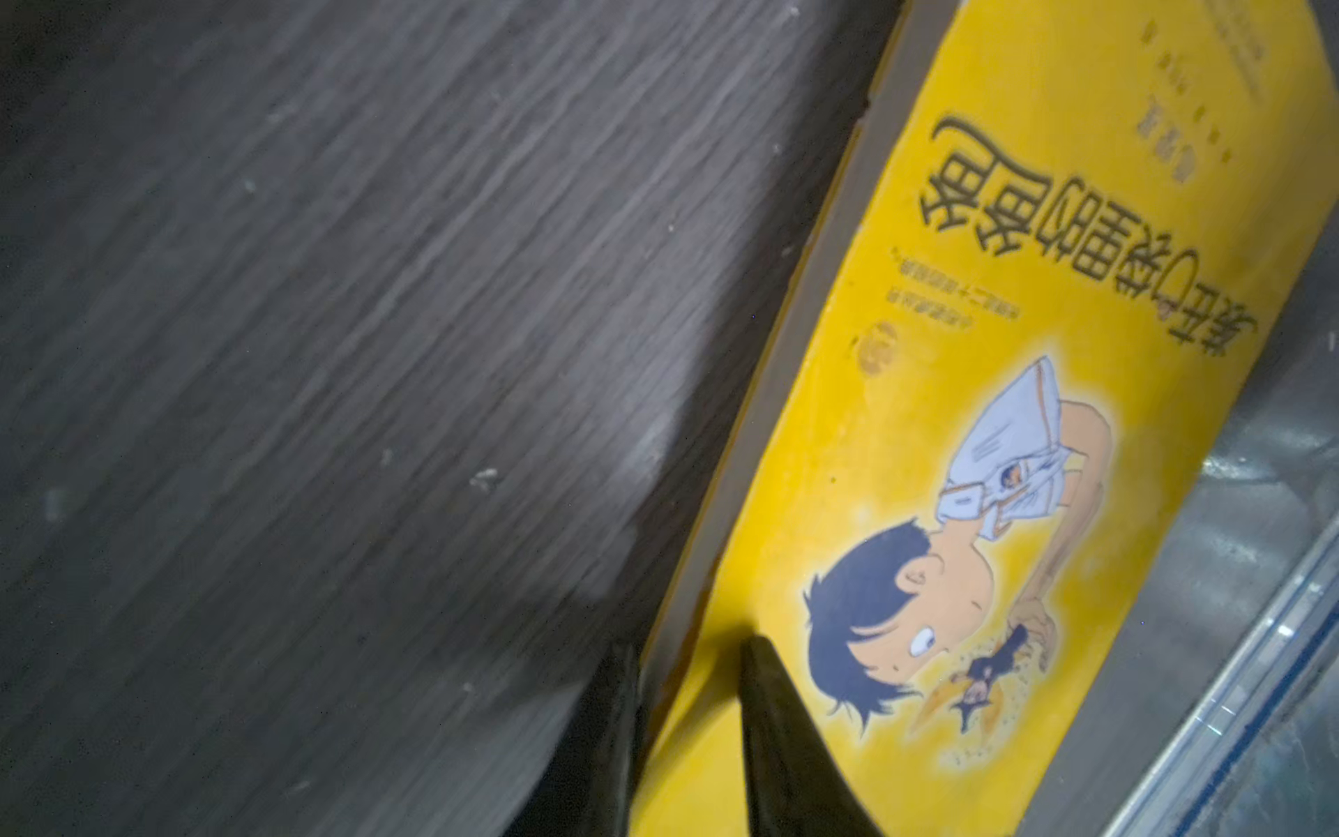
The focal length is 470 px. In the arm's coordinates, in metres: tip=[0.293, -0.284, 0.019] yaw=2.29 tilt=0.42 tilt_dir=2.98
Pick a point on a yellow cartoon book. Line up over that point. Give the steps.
Yellow cartoon book: pixel (1085, 190)
Going straight down, the gripper lands at: (683, 671)
Gap right in the picture ≈ 0.084 m
Gap up in the picture ≈ 0.090 m
Picture right, in the arm's axes = (cos(yaw), sin(yaw)) = (cos(2.29), sin(2.29)) = (-0.659, 0.752)
Picture up, in the arm's axes = (-sin(yaw), cos(yaw)) = (-0.752, -0.659)
Move = gap right × picture right + gap up × picture up = 0.084 × (-0.659, 0.752) + 0.090 × (-0.752, -0.659) = (-0.123, 0.004) m
Goal = tip + move = (0.293, -0.284) + (-0.123, 0.004) = (0.170, -0.280) m
Distance to move = √((-0.123)² + 0.004²) = 0.123 m
Lined up before the move (within 0.02 m)? 0.123 ≥ 0.02, so no
